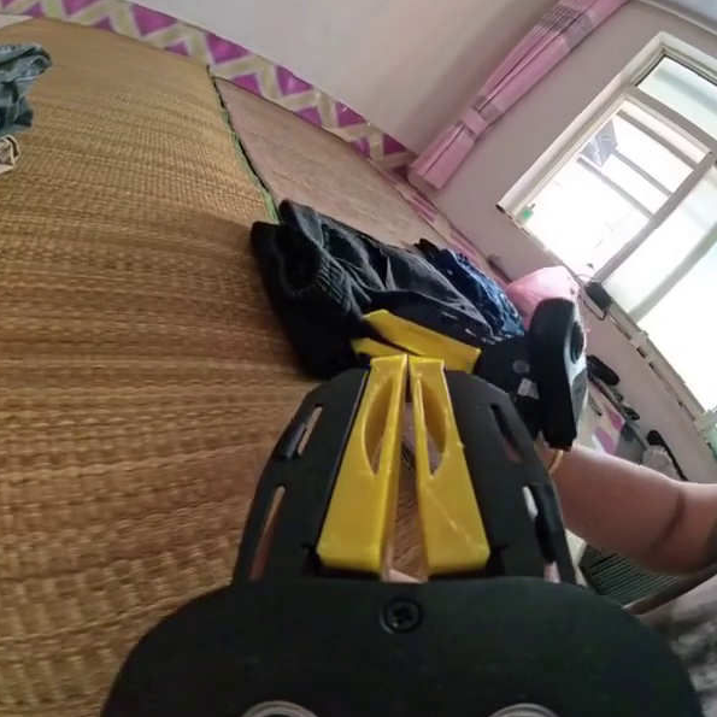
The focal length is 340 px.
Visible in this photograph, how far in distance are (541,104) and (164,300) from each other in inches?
125.16

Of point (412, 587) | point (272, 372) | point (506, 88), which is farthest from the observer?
point (506, 88)

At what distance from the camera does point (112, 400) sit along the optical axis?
0.799 ft

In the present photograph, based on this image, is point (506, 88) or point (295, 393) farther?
point (506, 88)

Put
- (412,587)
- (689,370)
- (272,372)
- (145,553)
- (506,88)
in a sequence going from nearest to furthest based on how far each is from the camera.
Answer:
(412,587) → (145,553) → (272,372) → (689,370) → (506,88)

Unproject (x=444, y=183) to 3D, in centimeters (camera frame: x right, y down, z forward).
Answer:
(72.4, -156.8, 273.1)

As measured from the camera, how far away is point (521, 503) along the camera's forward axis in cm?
6.6

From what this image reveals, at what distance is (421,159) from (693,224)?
2.31 m

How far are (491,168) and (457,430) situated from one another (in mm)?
3045

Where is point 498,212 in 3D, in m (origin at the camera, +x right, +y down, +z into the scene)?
(1.095, -1.182, 2.421)

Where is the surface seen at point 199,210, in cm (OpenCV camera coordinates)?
(-26.9, -23.9, 50.4)

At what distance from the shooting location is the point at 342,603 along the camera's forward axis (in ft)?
0.16

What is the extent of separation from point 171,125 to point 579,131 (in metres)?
2.94

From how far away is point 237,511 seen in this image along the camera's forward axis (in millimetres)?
249

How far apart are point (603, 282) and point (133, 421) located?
2.74 meters

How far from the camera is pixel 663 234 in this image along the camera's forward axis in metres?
1.70

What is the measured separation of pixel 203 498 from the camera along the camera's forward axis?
0.24 metres

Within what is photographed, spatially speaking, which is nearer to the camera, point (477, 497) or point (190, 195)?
point (477, 497)

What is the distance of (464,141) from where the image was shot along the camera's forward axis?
2468 mm

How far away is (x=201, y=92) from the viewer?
1.12m

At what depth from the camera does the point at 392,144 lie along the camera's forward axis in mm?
2715

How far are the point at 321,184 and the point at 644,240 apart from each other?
2.32 m

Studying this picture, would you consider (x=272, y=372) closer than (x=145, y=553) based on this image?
No
